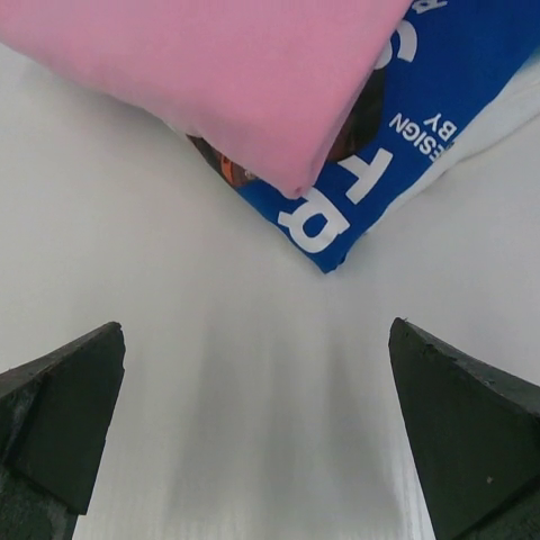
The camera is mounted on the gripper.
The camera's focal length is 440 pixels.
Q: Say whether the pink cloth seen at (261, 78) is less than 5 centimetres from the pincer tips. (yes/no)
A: no
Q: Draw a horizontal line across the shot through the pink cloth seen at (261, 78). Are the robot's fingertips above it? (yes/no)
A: no
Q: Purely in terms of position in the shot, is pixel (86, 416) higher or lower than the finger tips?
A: lower
